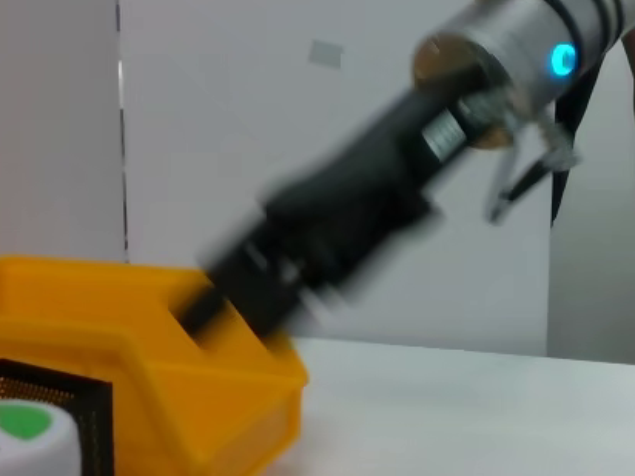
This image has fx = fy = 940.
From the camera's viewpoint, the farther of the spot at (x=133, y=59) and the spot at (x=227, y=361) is the spot at (x=133, y=59).
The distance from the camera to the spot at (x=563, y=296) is 278.6 cm.
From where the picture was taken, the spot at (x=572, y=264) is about 275.9 cm away.
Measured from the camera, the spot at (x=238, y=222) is 89.5 cm away.
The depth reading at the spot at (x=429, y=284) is 85.5 cm.
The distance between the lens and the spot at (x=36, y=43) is 75.9 cm.
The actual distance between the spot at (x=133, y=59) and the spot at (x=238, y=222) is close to 18.1 cm.
